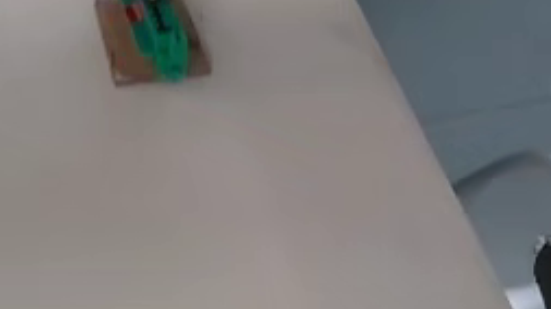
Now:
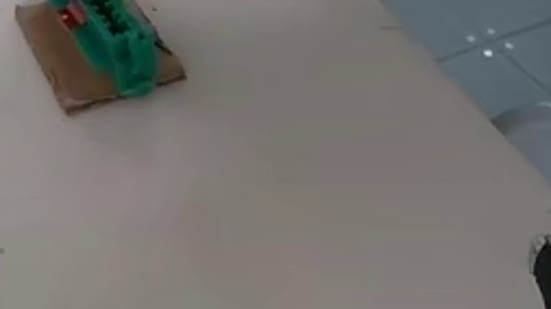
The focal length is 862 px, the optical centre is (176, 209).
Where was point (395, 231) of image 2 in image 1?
[332, 214]
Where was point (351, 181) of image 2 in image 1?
[311, 173]
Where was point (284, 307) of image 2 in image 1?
[234, 250]
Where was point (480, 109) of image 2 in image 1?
[428, 138]
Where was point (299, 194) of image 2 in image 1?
[270, 175]
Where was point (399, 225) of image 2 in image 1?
[336, 210]
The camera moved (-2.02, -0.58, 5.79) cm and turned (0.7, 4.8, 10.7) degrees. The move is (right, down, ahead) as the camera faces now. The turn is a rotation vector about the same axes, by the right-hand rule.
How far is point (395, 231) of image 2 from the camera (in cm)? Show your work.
Same point in image 1: (332, 214)
Lens distortion: small
Without the rotation = (332, 214) rotated by (-0.7, -4.8, -10.7) degrees = (258, 202)
Shift in x = 258 − 395 = -137 px
Pixels from centre = 258 − 176 = 82 px
Depth = (focal length × move right − pixels from centre × move ahead) ÷ shift = (862 × (-2.02) − 82 × 5.79) ÷ (-137) = (-1741.24 − 474.78) ÷ (-137) = -2216.02 ÷ (-137) = 16.2 cm
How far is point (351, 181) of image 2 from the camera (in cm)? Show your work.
Same point in image 1: (311, 173)
Lens distortion: small
Without the rotation = (311, 173) rotated by (-0.7, -4.8, -10.7) degrees = (230, 166)
Shift in x = 230 − 351 = -121 px
Pixels from centre = 230 − 176 = 54 px
Depth = (focal length × move right − pixels from centre × move ahead) ÷ shift = (862 × (-2.02) − 54 × 5.79) ÷ (-121) = (-1741.24 − 312.66) ÷ (-121) = -2053.9 ÷ (-121) = 17.0 cm
